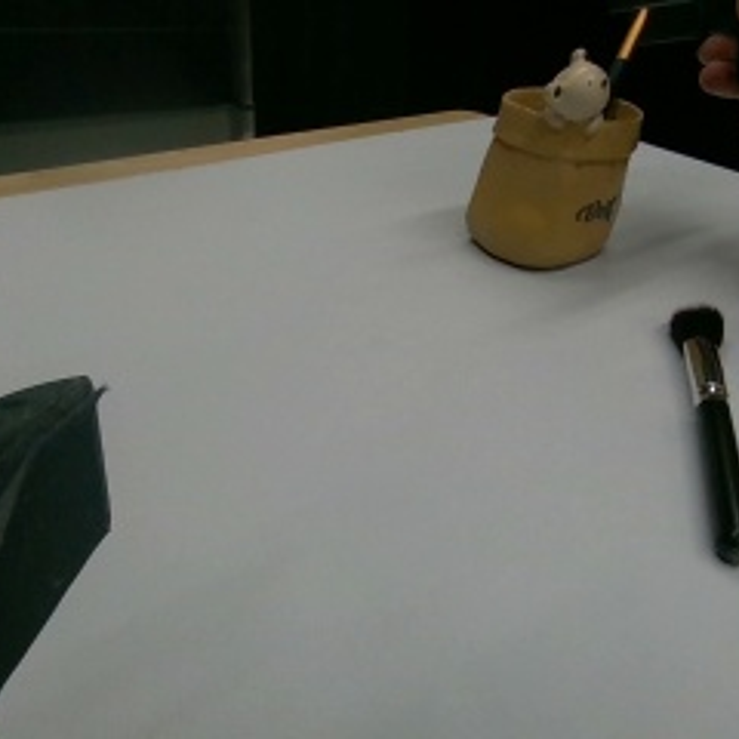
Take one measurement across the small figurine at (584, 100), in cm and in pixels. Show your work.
True size ~ 2.9 cm
Opposite edges: (554, 77), (603, 115)
Size in the image = sqrt((603 - 554)**2 + (115 - 77)**2) = 62 px
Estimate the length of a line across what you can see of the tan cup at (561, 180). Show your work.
True size ~ 7.3 cm
Opposite edges: (487, 157), (619, 198)
Size in the image = sqrt((619 - 487)**2 + (198 - 157)**2) = 138 px
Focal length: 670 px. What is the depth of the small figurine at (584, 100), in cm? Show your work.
Distance from the camera = focal length * true size / size in the image = 670 * 2.9 / 62 = 31.3 cm
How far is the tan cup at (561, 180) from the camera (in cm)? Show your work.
Distance from the camera = focal length * true size / size in the image = 670 * 7.3 / 138 = 35.4 cm
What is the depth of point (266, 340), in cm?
28.5
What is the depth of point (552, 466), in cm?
23.4
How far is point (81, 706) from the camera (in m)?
0.151
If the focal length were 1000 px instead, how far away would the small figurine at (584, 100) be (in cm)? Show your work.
Distance from the camera = focal length * true size / size in the image = 1000 * 2.9 / 62 = 46.8 cm
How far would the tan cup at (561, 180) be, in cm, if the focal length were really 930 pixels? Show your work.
Distance from the camera = focal length * true size / size in the image = 930 * 7.3 / 138 = 49.2 cm
